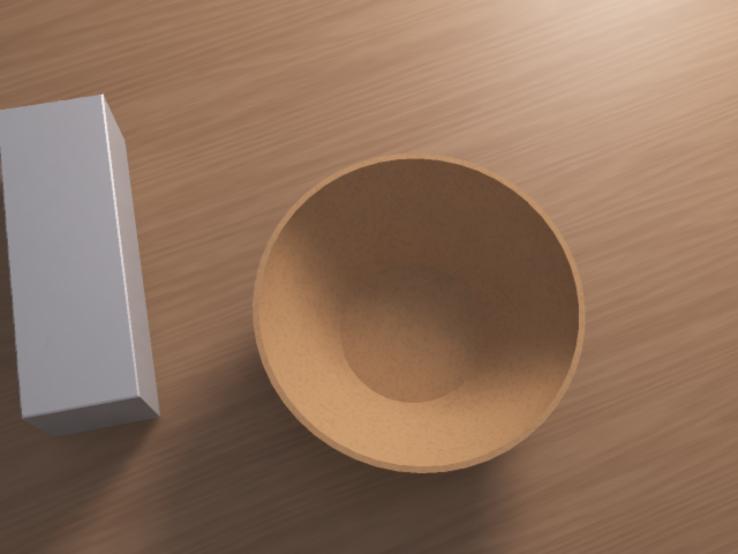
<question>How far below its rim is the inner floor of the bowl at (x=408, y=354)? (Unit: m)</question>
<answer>approx. 0.048 m</answer>
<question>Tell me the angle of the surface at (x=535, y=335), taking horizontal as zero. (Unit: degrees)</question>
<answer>approx. 49°</answer>
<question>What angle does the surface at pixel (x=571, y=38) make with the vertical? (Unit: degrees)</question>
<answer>approx. 90°</answer>
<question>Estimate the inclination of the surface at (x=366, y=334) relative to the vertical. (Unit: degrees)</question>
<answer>approx. 90°</answer>
